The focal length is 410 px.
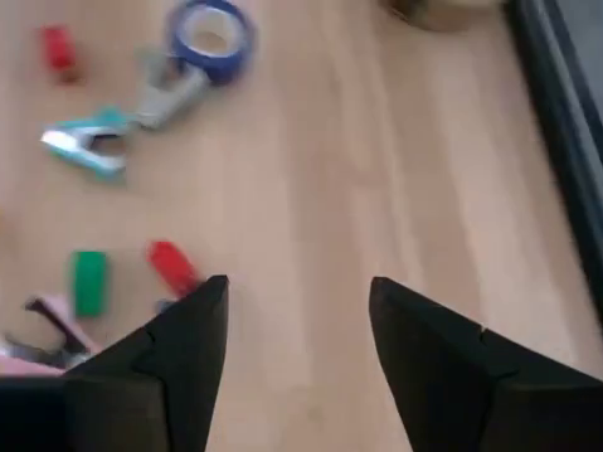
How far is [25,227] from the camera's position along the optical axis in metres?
0.240

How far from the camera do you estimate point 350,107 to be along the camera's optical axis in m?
0.332

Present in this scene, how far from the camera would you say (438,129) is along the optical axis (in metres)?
0.351

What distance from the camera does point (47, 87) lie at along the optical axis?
26.7 cm

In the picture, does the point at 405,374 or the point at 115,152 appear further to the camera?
the point at 115,152

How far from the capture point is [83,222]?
25.1cm

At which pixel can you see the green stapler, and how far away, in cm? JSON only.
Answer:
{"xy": [90, 282], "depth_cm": 22.7}

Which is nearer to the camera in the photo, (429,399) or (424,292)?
(429,399)

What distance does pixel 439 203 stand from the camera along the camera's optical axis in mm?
332

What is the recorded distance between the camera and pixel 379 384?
10.99 inches

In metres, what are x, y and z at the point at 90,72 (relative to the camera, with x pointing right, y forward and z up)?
(-0.151, 0.279, 0.110)

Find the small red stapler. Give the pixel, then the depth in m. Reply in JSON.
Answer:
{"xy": [170, 266], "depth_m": 0.237}

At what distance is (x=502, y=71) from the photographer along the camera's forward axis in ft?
1.280

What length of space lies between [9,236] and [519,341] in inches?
14.20

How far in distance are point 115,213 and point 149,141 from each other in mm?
57

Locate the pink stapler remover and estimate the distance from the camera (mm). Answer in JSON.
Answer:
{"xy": [53, 358], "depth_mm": 219}

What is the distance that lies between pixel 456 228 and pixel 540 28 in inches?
8.61

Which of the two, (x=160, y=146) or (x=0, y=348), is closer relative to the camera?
(x=0, y=348)

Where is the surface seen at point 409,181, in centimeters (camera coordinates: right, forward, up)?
(8.4, 32.9, 3.5)

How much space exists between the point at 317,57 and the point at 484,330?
0.303m
